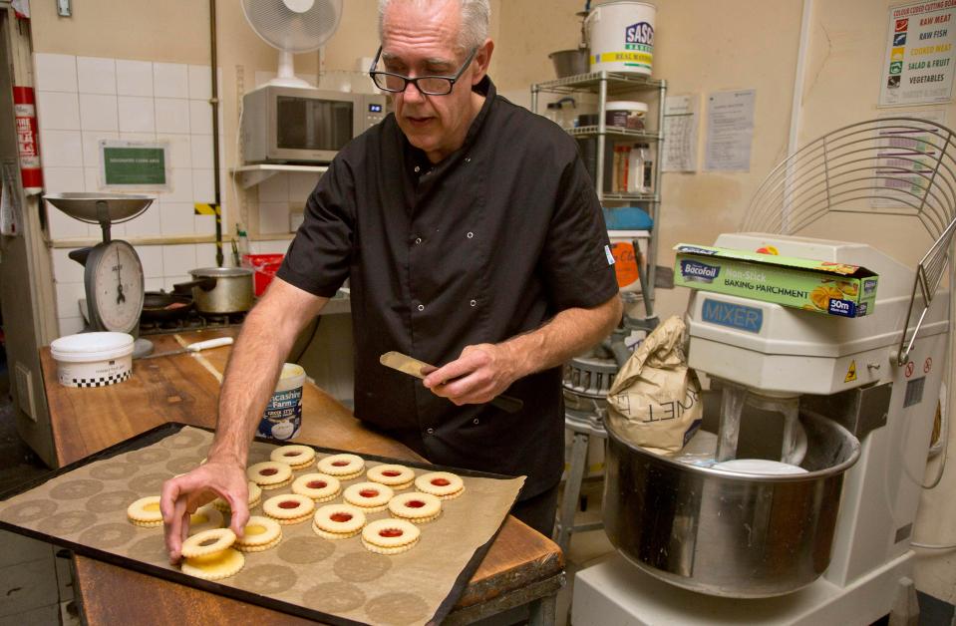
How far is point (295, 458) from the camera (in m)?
1.24
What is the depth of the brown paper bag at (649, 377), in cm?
181.3
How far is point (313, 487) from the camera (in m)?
1.12
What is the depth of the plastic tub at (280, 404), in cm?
133.6
